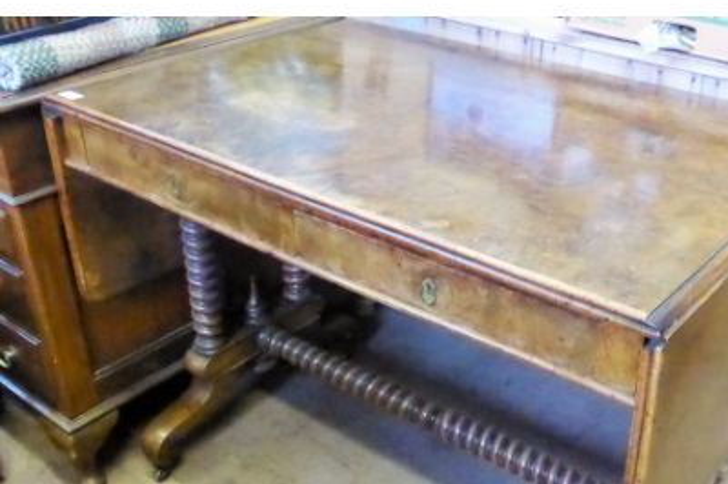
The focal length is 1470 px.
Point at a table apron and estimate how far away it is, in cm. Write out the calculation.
Position in the image: (364, 259)
Edge pixels: (64, 133), (637, 373)
Size in pixels = √((637 − 64)² + (373 − 133)²) = 621 px
Physical size ≈ 97.7 cm
Distance from the camera = focal length × physical size ÷ size in pixels = 1470 × 97.7 ÷ 621 = 231.3 cm
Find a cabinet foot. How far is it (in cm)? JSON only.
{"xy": [84, 450], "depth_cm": 291.4}
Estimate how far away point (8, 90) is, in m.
2.608
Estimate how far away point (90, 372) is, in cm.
287.0
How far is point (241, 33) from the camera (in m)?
2.949
